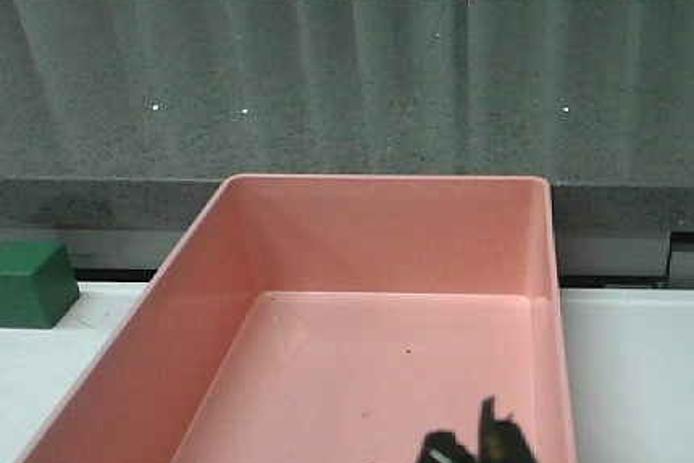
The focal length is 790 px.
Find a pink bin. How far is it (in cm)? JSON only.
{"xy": [330, 318], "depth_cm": 60.5}
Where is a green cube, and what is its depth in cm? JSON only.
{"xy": [25, 283], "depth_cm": 58.3}
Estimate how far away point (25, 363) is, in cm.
56.9
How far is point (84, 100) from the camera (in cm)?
76.0
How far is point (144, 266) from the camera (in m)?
0.659
